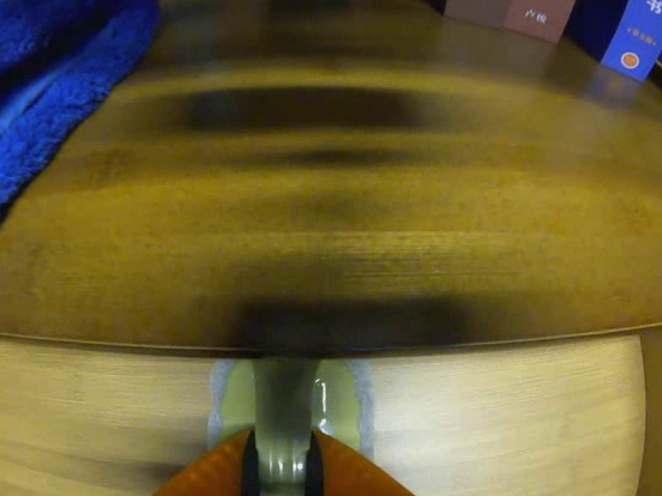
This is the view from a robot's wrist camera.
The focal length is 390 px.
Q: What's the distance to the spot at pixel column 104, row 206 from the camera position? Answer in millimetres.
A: I'd estimate 97 mm.
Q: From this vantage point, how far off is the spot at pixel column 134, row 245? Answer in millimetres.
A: Looks like 92 mm.
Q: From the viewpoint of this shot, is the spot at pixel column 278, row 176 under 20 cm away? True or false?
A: True
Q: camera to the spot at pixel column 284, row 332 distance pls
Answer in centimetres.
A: I'd say 8.3 cm.
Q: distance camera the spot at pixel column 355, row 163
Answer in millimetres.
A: Roughly 108 mm from the viewpoint.
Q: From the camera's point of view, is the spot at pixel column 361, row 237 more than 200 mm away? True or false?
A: False
